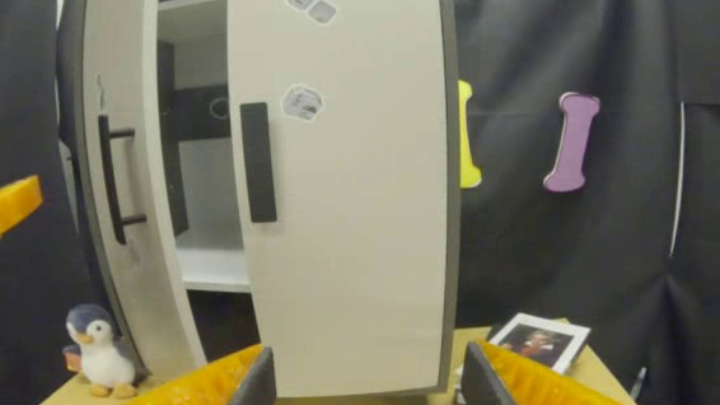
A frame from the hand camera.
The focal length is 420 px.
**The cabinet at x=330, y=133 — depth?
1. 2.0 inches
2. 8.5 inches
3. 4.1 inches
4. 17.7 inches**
4

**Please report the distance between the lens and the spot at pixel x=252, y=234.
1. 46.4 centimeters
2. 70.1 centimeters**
1

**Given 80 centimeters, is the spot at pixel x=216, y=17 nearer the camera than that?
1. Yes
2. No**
1

